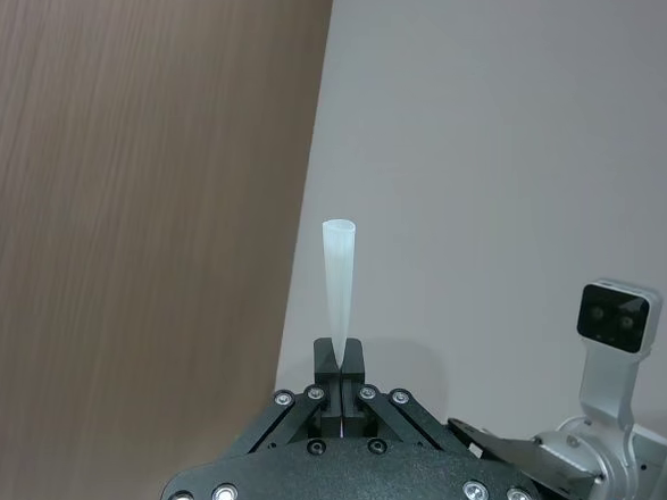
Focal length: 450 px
Compare the depth of pixel 100,115 and pixel 405,128. Which is farther?
Answer: Farther: pixel 405,128
Give me the depth of pixel 215,363. Report lengths in centimetres.
Answer: The depth is 66.4 cm.
What's the distance to pixel 25,407 from the camera position? Report lengths in centimetres.
Answer: Roughly 38.6 cm from the viewpoint.
camera-to-pixel 89,271 minus camera-to-pixel 10,355? Report lengths in centimetres.
Answer: Around 6.6 cm, I think.
